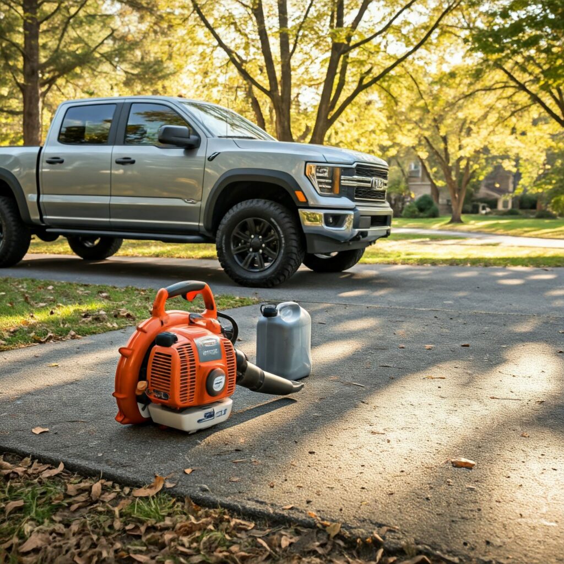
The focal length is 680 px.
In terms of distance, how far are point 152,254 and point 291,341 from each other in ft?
29.6

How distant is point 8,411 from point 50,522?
4.15 feet

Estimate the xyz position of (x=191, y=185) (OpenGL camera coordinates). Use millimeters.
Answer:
(-1094, 1160, -8156)

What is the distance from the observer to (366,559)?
2.20 m

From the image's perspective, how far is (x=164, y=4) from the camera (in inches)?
687

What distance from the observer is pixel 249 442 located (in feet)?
10.3

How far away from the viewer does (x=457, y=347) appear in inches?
197

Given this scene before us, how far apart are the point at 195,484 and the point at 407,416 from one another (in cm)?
128

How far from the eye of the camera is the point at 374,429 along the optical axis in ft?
10.8

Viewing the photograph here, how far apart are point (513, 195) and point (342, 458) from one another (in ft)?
165

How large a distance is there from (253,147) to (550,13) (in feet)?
37.5

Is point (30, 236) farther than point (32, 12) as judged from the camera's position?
No

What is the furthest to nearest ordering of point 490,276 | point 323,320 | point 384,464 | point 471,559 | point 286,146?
point 490,276 > point 286,146 > point 323,320 > point 384,464 > point 471,559

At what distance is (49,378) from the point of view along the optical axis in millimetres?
4148

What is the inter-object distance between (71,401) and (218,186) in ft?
15.1

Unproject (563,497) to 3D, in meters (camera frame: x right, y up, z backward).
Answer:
(1.06, -0.81, -2.54)

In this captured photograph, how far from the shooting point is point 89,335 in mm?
5395

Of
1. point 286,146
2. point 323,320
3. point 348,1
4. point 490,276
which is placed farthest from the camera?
point 348,1

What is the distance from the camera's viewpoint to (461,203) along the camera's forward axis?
42.3m

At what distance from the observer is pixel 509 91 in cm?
2731

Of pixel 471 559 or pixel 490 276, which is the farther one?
pixel 490 276

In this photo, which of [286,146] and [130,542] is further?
[286,146]

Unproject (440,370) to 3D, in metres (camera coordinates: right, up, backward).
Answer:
(1.02, -0.57, -4.36)
